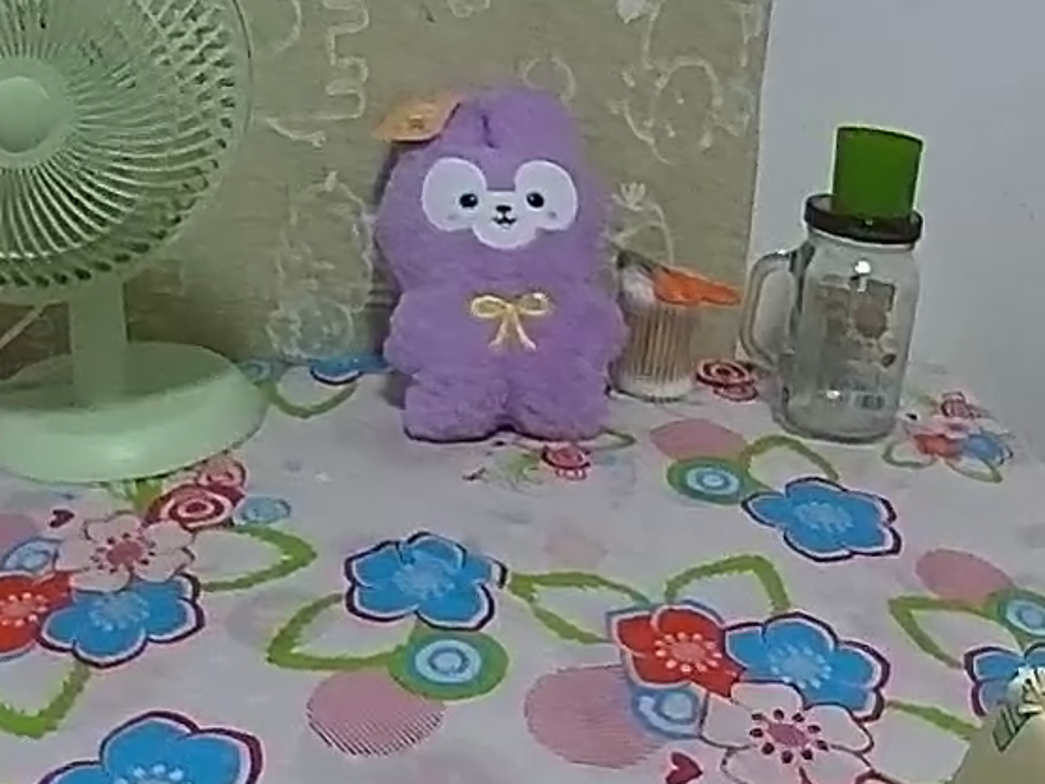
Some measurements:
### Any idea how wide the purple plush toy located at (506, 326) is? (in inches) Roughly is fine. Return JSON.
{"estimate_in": 5}

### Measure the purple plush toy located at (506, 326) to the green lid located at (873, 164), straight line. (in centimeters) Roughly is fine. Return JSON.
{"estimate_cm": 23}

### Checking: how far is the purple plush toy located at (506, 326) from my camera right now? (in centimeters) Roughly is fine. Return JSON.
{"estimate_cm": 64}

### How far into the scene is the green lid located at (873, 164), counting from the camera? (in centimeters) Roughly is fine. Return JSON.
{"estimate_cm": 62}

